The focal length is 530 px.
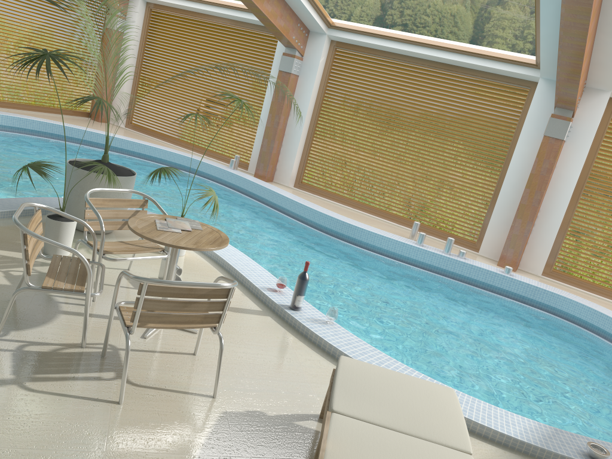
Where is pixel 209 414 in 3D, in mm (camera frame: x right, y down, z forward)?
(-543, 1040, 2980)

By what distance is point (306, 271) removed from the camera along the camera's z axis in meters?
4.47

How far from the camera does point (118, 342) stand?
346 centimetres

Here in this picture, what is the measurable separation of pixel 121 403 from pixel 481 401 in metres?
2.46

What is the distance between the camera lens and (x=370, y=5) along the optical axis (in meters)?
16.9

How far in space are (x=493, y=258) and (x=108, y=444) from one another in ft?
25.4

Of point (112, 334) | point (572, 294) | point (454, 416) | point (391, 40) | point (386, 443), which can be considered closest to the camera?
point (386, 443)

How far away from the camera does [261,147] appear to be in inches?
422

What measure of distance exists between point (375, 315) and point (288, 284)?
1051mm

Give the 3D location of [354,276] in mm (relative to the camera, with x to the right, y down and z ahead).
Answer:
(648, 624, 7052)

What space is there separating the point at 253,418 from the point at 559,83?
21.2 ft

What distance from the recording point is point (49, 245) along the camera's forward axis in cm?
449

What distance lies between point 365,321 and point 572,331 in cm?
337

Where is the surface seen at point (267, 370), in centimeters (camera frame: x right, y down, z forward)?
(-26, 96, 361)

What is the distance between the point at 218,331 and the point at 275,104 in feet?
26.1

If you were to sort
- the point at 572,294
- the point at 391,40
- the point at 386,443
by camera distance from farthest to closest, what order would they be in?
1. the point at 391,40
2. the point at 572,294
3. the point at 386,443

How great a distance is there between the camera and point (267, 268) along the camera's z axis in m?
6.47

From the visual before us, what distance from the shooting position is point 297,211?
9.24 metres

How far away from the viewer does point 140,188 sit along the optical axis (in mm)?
8673

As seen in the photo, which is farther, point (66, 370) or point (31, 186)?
point (31, 186)

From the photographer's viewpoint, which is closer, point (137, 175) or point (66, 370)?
point (66, 370)

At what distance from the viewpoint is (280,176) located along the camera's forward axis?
1092 cm

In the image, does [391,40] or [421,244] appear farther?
[391,40]
